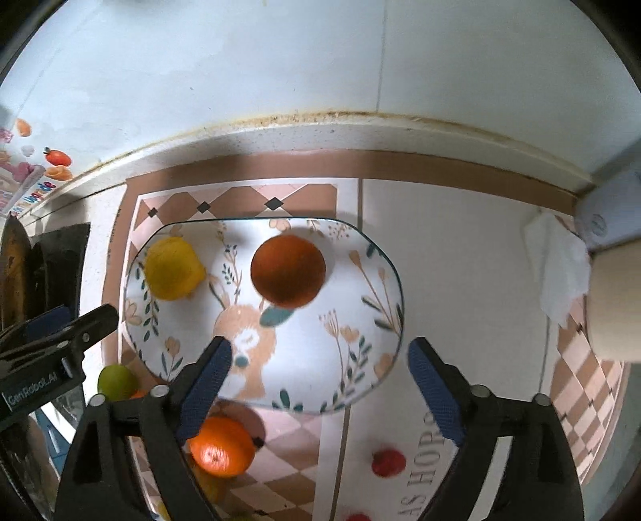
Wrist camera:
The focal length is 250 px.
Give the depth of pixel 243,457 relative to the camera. 16.3cm
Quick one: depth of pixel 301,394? 18.4cm
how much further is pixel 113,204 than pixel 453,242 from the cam 6.0cm
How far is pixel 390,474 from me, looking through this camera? 16.0cm
